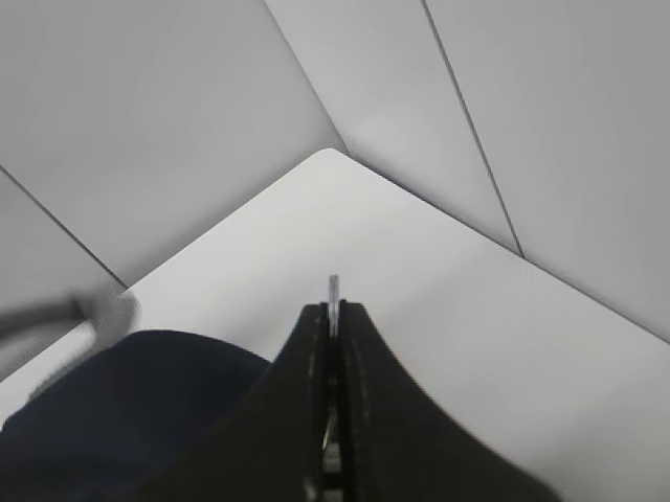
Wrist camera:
The z-distance from the camera to point (353,106) is 58.4cm.
Along the camera's viewing axis, point (311,250) is 55.6cm out.
The distance between the camera and point (578,378) comes out to 30.7cm.
Relative to the camera, point (142,283) sits at a depth of 71.6cm.
The distance between the camera and point (564,188) comes out to 29.3cm.
Straight-line distance, point (311,250) to point (353,106): 17.2cm.
The actual distance between point (584,463) and point (142,283) is close to 59.9cm.
Point (277,104) is at a depth of 72.0cm.
